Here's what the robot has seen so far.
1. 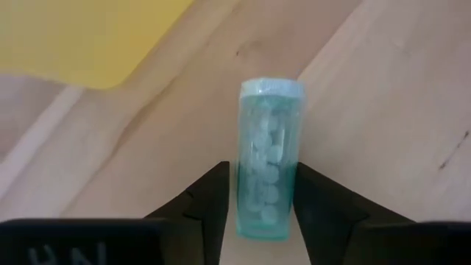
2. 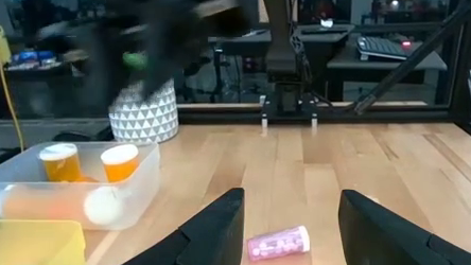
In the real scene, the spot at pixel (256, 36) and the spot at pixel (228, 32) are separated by 0.978 metres, point to point.
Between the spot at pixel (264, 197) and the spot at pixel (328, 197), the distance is 0.086 metres.
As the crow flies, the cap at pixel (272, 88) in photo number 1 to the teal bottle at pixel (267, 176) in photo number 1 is 0.037 metres.
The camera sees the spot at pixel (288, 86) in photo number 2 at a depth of 0.739 metres.
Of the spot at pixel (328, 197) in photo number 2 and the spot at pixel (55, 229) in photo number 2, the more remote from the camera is the spot at pixel (328, 197) in photo number 2.
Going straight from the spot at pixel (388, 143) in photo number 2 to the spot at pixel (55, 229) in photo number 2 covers 0.544 metres.
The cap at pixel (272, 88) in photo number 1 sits 0.098 metres from the camera.
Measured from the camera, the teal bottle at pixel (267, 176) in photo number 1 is 0.100 metres away.
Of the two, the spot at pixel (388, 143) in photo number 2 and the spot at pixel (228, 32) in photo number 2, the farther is the spot at pixel (388, 143) in photo number 2.
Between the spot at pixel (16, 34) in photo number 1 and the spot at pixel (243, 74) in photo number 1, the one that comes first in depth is the spot at pixel (16, 34) in photo number 1.
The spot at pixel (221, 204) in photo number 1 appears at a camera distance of 0.089 metres.
